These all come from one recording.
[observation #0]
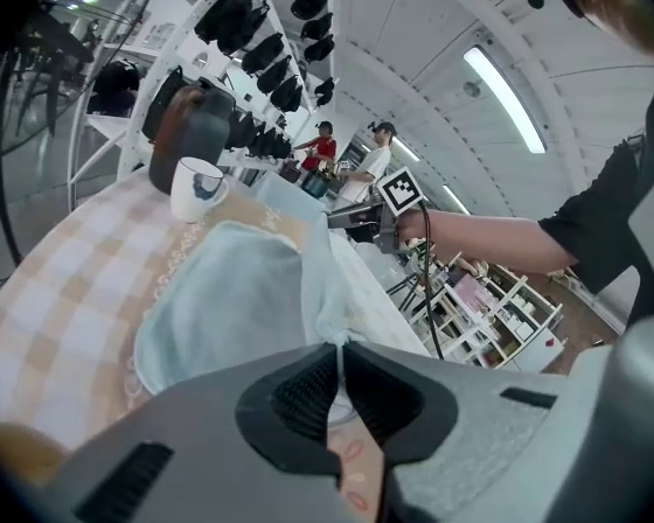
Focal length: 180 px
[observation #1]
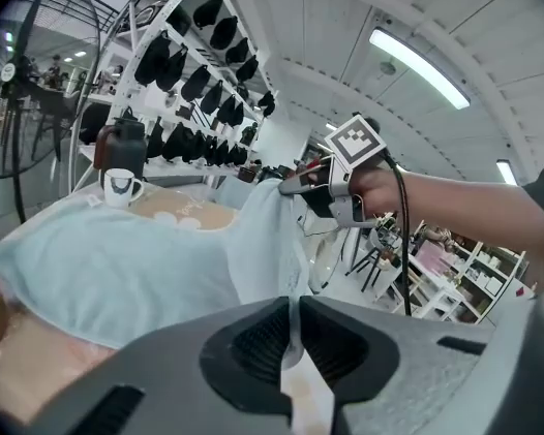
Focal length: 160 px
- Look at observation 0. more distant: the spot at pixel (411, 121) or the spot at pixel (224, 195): spot at pixel (411, 121)
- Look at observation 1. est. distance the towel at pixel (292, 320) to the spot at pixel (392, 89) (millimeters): 3126
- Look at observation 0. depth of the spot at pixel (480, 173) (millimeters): 2574
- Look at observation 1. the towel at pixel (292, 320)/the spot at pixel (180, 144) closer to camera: towel at pixel (292, 320)
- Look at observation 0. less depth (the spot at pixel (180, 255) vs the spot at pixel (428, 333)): spot at pixel (180, 255)
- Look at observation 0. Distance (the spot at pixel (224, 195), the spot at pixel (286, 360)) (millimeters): 347
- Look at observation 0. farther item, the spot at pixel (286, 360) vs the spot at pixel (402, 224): spot at pixel (402, 224)
